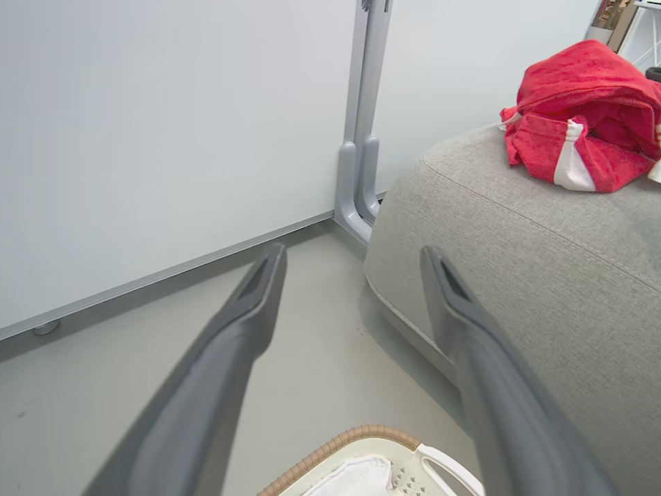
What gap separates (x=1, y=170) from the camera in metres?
0.400

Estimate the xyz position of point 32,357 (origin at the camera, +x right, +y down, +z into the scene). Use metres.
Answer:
(-0.494, 0.181, 0.537)

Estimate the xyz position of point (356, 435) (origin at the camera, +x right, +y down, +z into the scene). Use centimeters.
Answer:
(2.8, 20.1, 34.5)

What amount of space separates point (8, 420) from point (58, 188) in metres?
0.345

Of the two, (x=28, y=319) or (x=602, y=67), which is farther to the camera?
(x=28, y=319)

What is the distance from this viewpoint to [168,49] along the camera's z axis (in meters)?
0.439

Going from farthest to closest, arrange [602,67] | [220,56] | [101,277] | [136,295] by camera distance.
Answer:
[136,295] → [101,277] → [220,56] → [602,67]

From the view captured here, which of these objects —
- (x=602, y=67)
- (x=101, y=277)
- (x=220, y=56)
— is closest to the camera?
(x=602, y=67)

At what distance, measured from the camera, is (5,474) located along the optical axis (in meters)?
0.404

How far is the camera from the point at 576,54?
335 mm

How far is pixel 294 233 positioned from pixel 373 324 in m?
0.334

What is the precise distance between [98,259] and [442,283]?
589mm

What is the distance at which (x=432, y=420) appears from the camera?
505 millimetres

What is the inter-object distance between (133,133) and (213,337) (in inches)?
19.42

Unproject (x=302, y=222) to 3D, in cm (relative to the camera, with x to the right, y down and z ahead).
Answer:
(-6.0, -5.8, 74.7)

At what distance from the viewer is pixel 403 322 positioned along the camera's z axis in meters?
0.511

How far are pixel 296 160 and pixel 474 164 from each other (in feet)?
1.150

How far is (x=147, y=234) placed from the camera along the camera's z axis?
55.4cm

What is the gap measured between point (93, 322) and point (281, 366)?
35.6 centimetres

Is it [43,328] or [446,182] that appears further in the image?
[43,328]

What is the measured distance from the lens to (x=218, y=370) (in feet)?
0.232

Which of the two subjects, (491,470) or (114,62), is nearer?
(491,470)

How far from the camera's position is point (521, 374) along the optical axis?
6.5 cm
